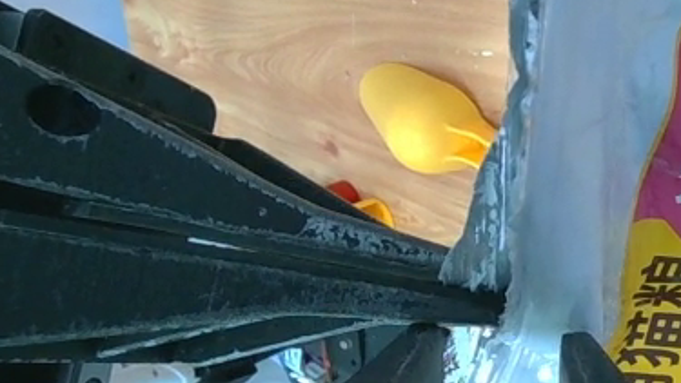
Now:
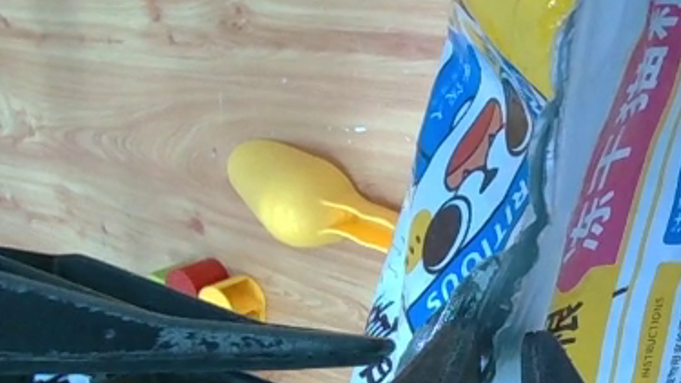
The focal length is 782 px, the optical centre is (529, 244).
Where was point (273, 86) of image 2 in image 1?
[403, 8]
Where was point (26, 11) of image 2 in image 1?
out of view
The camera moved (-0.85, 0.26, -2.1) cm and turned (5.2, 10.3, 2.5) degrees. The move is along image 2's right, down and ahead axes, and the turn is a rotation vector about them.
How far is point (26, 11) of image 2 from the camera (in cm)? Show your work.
Same point in image 1: out of view, so can't triangulate
Depth by eye ≈ 65.3 cm
